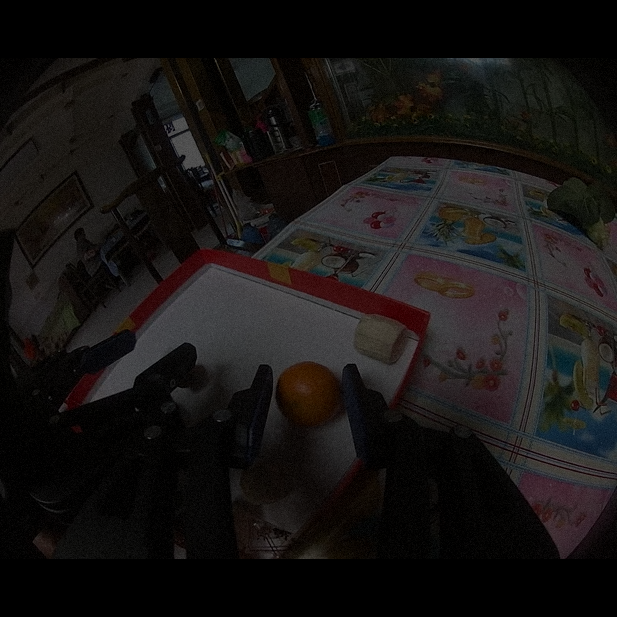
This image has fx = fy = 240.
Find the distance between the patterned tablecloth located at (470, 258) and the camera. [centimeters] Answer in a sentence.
It's 18.4 centimeters away.
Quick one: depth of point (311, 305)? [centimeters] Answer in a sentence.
The depth is 19.0 centimeters.
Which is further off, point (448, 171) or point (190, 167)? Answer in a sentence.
Point (190, 167) is the more distant one.
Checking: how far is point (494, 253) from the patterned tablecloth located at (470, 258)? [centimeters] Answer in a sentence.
My estimate is 3.4 centimeters.
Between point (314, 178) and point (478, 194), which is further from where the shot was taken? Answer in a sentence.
My answer is point (314, 178).
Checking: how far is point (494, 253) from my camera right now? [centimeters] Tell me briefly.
17.8 centimeters, roughly.
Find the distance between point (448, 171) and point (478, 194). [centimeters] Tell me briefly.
About 10.6 centimeters.
